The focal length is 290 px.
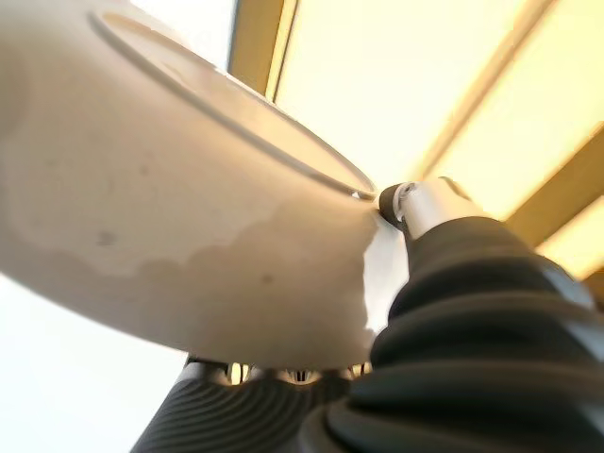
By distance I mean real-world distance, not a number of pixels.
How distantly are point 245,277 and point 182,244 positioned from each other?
17 millimetres

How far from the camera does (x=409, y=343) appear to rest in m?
0.052

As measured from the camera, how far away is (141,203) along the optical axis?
2.54 inches

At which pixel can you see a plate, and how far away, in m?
(180,217), 0.067 m

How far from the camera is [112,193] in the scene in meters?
0.063

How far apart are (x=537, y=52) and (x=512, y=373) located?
0.384m

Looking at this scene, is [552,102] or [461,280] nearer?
[461,280]

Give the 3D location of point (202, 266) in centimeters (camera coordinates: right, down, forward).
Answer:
(-2.2, 0.9, 6.7)

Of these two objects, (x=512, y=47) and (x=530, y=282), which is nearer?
(x=530, y=282)

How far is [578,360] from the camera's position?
4.0 centimetres

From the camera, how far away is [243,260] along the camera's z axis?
0.071m

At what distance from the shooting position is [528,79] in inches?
11.98

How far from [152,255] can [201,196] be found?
0.017 m

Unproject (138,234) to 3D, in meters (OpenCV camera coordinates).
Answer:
(-0.035, 0.001, 0.064)

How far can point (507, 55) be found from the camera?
0.970ft

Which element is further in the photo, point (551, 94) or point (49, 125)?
point (551, 94)

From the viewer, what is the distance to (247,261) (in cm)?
7.2

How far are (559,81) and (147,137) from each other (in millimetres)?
410
